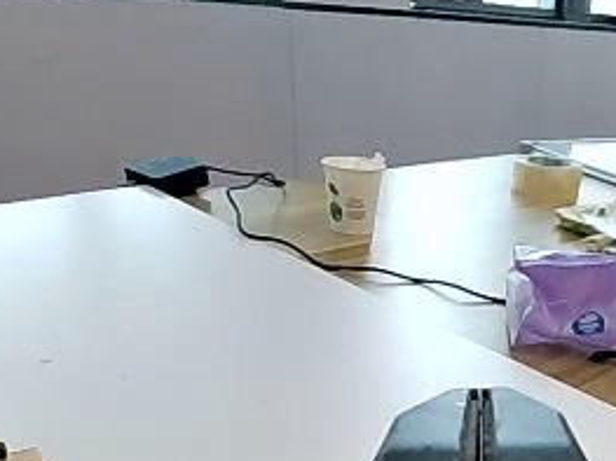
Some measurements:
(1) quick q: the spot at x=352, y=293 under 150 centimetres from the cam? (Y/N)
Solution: Y
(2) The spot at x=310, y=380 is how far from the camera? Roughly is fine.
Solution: The camera is 52 centimetres from the spot at x=310, y=380.
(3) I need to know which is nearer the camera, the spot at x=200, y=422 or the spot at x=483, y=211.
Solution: Closer: the spot at x=200, y=422
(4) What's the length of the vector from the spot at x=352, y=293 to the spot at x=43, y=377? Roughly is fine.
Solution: Somewhere around 27 centimetres.
